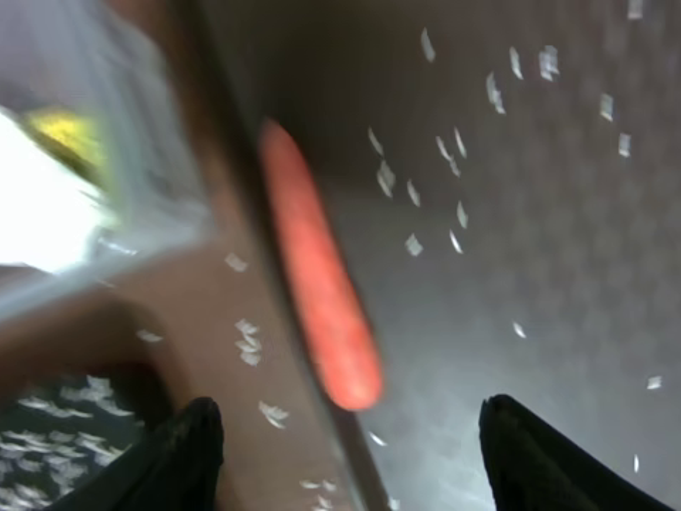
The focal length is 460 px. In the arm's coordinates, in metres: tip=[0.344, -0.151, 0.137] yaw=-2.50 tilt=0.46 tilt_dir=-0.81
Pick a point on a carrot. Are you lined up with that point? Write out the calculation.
Carrot: at (336, 328)
Where the gripper would land: (362, 332)
Gap right in the picture: about -0.012 m
Gap up in the picture: about 0.001 m
Picture right, in the arm's axes = (cos(yaw), sin(yaw)) = (cos(-2.50), sin(-2.50)) = (-0.801, -0.598)
Picture up, in the arm's axes = (-sin(yaw), cos(yaw)) = (0.598, -0.801)
Move = gap right * picture right + gap up * picture up = -0.012 * (-0.801, -0.598) + 0.001 * (0.598, -0.801) = (0.010, 0.006) m
New position = tip + move = (0.344, -0.151) + (0.010, 0.006) = (0.354, -0.145) m
Distance to move = sqrt(0.010^2 + 0.006^2) = 0.012 m
Lined up (within 0.02 m)? 0.012 < 0.02, so yes
